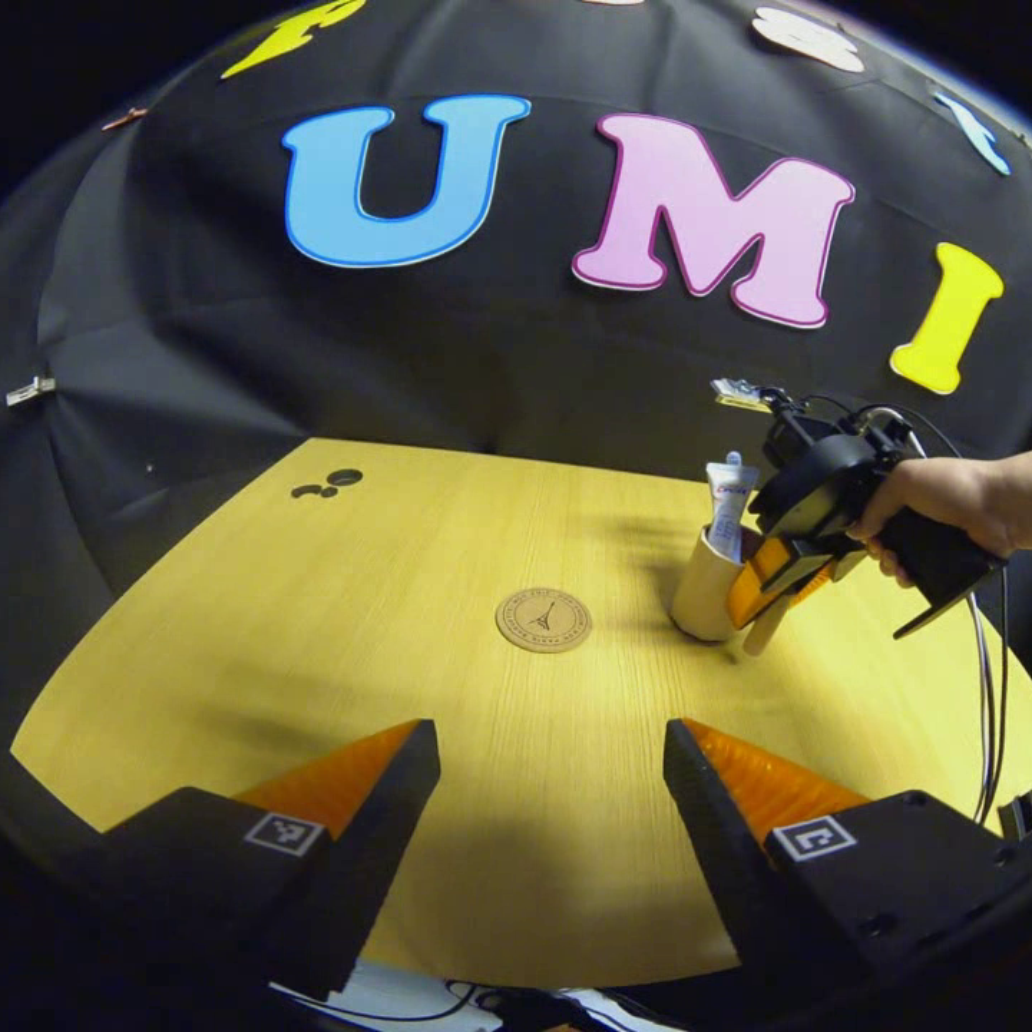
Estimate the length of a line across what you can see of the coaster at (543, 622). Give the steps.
Physical span ≈ 9.0 cm
Opposite edges: (495, 619), (591, 619)
Span in the image = 591 − 495 = 96 px
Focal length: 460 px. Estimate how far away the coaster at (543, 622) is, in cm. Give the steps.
Distance = focal length × physical span ÷ span in the image = 460 × 9.0 ÷ 96 = 43.1 cm
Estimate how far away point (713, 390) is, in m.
0.608
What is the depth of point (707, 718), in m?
0.330
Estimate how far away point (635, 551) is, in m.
0.540
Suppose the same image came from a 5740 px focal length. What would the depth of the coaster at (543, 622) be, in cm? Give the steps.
Distance = focal length × physical span ÷ span in the image = 5740 × 9.0 ÷ 96 = 538.1 cm
